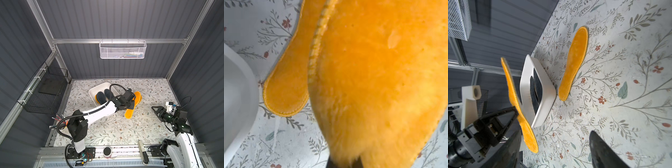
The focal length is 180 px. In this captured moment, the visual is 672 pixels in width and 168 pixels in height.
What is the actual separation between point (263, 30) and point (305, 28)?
0.187 ft

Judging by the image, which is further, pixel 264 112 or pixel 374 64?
pixel 264 112

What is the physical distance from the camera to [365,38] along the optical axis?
79 millimetres

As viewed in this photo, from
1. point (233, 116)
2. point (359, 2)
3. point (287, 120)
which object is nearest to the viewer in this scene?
point (359, 2)

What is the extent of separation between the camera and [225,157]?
16.2 cm

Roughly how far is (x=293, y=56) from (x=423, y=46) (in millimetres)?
187

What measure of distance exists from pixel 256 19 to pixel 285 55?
0.063 metres

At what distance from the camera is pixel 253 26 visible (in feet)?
0.794

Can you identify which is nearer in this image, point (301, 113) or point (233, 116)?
point (233, 116)

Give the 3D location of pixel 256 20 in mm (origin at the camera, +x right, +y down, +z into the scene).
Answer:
(-111, -84, 244)

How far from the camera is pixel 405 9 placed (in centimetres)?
8.2

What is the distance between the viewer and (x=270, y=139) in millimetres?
242

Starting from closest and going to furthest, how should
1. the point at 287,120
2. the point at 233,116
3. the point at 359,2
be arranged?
the point at 359,2, the point at 233,116, the point at 287,120

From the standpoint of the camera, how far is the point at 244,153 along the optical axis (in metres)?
0.233

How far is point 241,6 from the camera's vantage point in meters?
0.239

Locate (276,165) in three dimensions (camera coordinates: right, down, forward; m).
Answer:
(-0.075, 0.093, 0.241)

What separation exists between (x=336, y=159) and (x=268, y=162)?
0.189 m

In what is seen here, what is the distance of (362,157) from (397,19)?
0.063m

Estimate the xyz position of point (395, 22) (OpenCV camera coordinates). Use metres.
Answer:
(0.029, -0.028, 0.083)

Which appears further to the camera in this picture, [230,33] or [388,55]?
[230,33]

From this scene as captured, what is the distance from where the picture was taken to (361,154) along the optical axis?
8.6 cm

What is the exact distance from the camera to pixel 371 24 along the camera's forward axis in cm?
7.8

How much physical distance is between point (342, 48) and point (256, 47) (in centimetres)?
20.2
